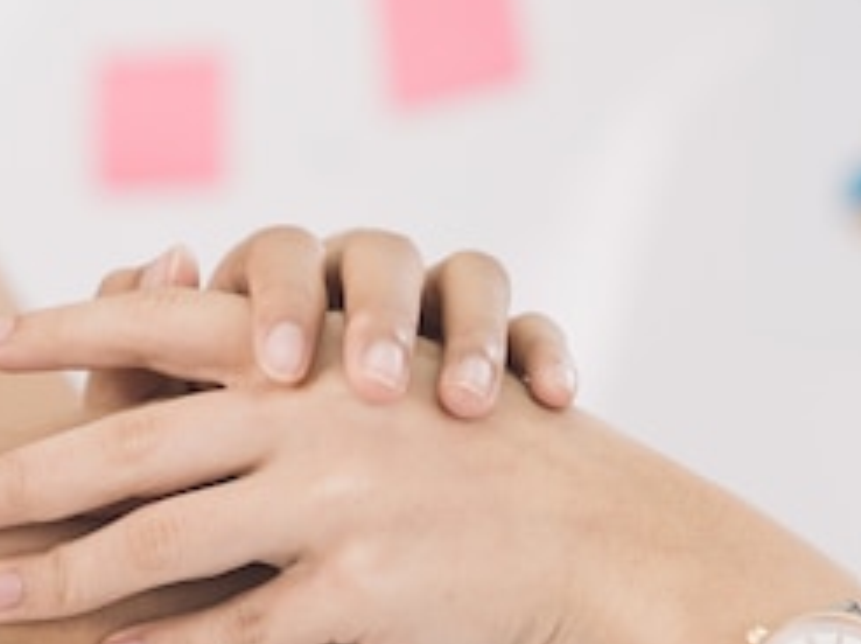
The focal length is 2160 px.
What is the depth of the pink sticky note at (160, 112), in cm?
225.6
